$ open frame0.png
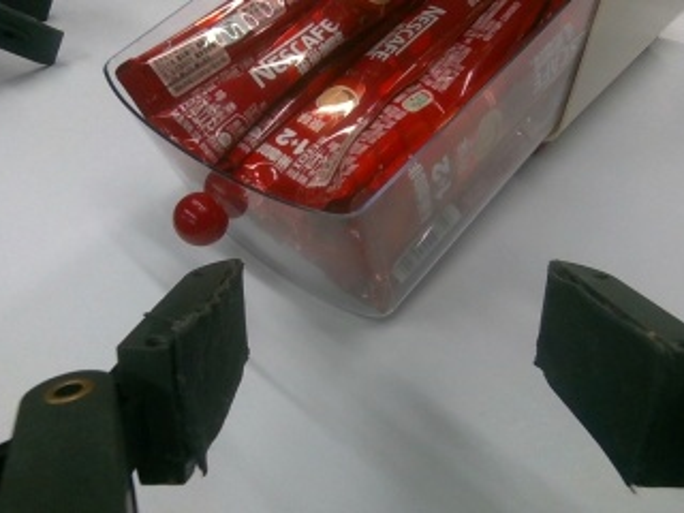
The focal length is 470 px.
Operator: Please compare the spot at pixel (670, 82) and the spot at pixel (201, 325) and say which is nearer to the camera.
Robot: spot at pixel (201, 325)
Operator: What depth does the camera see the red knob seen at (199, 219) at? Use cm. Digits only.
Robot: 14.4
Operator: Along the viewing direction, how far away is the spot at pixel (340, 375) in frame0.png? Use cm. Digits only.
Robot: 14.7
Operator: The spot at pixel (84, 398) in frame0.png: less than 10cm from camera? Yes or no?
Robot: yes
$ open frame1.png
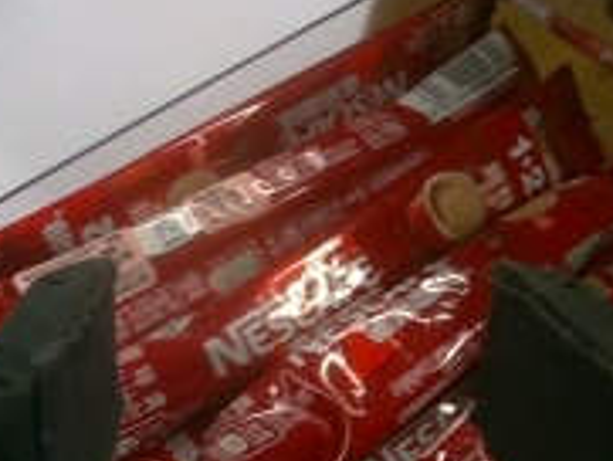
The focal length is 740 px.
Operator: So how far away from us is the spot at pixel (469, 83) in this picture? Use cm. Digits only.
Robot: 17.5
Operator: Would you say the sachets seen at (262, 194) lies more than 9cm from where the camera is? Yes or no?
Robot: yes
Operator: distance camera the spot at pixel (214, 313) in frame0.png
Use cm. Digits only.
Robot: 8.0
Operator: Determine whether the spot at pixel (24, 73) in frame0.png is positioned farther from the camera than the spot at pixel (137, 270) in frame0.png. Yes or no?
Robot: yes
